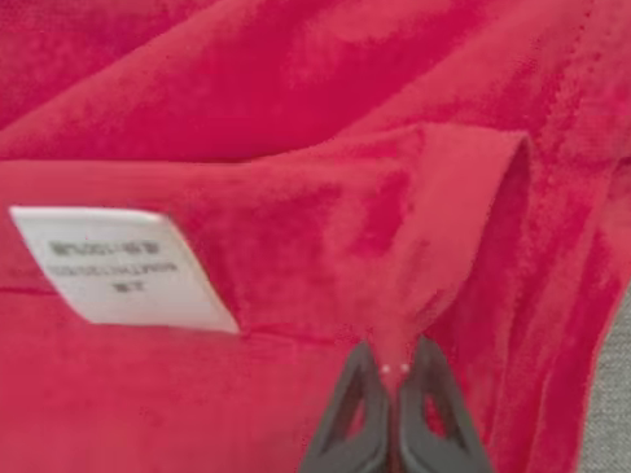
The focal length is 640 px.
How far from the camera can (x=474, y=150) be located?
0.123 metres

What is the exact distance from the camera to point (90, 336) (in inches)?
5.72

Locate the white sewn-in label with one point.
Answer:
(119, 265)

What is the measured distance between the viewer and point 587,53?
13.4 cm

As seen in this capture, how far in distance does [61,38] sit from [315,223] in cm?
7.7

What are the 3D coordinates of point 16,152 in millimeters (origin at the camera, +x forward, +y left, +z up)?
(149, 62, 17)

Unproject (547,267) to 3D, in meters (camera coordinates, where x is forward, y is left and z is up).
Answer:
(0.133, -0.050, -0.006)

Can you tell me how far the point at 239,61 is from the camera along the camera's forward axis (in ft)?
0.486

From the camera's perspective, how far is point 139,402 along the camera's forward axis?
5.46 inches

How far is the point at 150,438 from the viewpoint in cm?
13.5

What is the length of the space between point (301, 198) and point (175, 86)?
0.142 feet

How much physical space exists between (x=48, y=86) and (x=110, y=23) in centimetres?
2.0

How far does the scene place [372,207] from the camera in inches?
4.88

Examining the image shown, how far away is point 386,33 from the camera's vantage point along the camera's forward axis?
0.477 feet

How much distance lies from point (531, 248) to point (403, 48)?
5.2 cm
